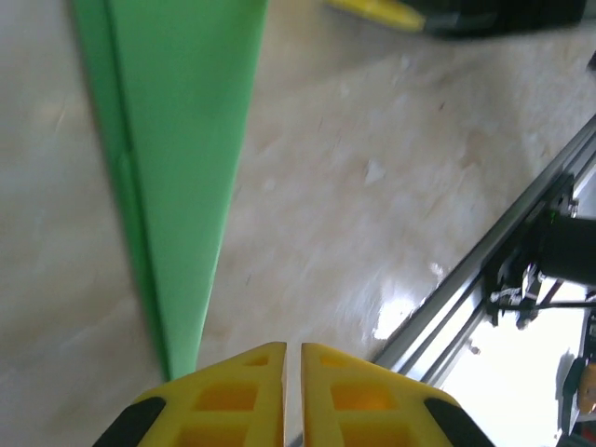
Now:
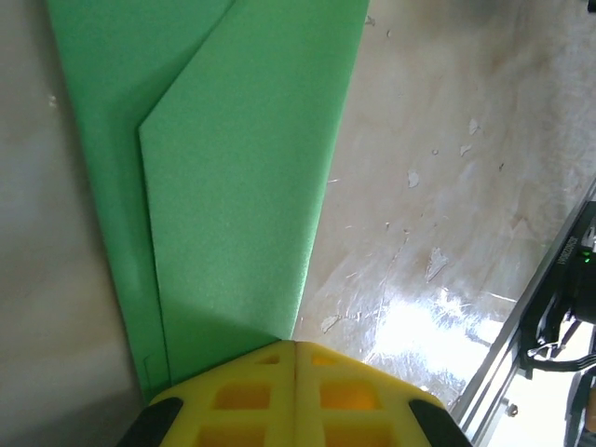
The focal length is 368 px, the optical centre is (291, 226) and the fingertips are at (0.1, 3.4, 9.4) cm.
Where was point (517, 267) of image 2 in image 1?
[472, 208]
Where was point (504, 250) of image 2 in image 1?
[453, 189]
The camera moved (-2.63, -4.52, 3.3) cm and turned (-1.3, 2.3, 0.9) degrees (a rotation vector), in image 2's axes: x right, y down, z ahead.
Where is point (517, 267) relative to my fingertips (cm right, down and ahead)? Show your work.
In image 1: (472, 208)
Lens distortion: small
With the camera's turn undone = (472, 208) rotated by (1.3, -2.3, -0.9) degrees = (454, 197)
Disparity in y = 197 - 267 = -70 px
Pixels from centre = 197 - 226 = -29 px
Depth = (focal length · move down - pixels from centre · move ahead) / disparity = (368 · (-4.52) - (-29) · 3.3) / (-70) = (-1663.36 - (-95.7)) / (-70) = -1567.66 / (-70) = 22.4 cm
Right of the camera = (x - centre x) · depth / focal length = (517 - 291) · 22.4 / 368 = 13.8 cm
Down from the camera = (y - centre y) · depth / focal length = (267 - 226) · 22.4 / 368 = 2.5 cm
From the fingertips = (right, down, depth) - fingertips = (13.8, 2.5, 22.4) - (0.1, 3.4, 9.4) = (13.7, -0.9, 13.0) cm
If I closed now, would that point be between the fingertips? no
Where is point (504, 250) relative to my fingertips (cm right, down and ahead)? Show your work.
In image 1: (453, 189)
Lens distortion: small
With the camera's turn undone = (453, 189) rotated by (1.3, -2.3, -0.9) degrees = (435, 179)
Disparity in y = 179 - 250 = -71 px
Pixels from centre = 179 - 226 = -47 px
Depth = (focal length · move down - pixels from centre · move ahead) / disparity = (368 · (-4.52) - (-47) · 3.3) / (-71) = (-1663.36 - (-155.1)) / (-71) = -1508.26 / (-71) = 21.2 cm
Right of the camera = (x - centre x) · depth / focal length = (504 - 291) · 21.2 / 368 = 12.3 cm
Down from the camera = (y - centre y) · depth / focal length = (250 - 226) · 21.2 / 368 = 1.4 cm
From the fingertips = (right, down, depth) - fingertips = (12.3, 1.4, 21.2) - (0.1, 3.4, 9.4) = (12.2, -2.0, 11.8) cm
If I closed now, would that point be between the fingertips? no
